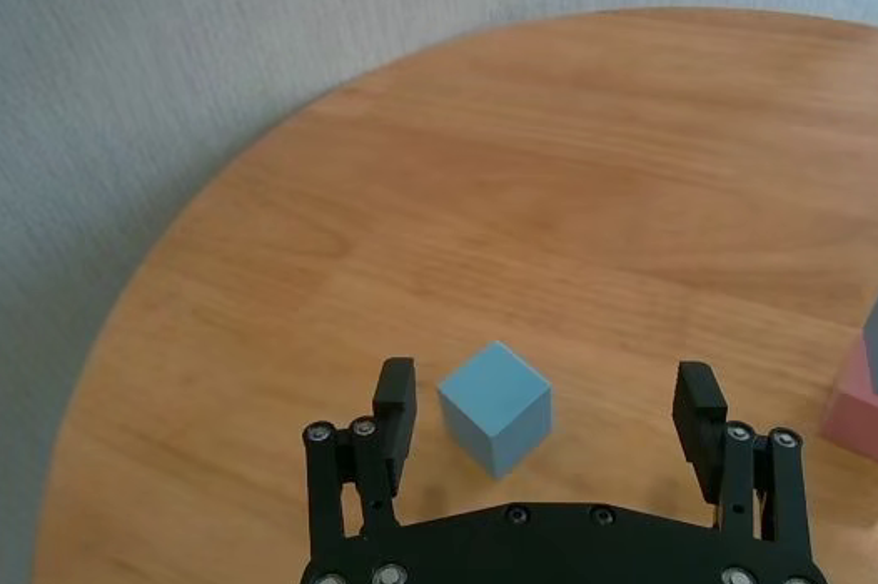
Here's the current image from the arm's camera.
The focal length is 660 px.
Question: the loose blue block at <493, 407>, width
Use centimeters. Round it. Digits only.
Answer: 4

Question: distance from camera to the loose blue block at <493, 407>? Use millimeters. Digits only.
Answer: 226

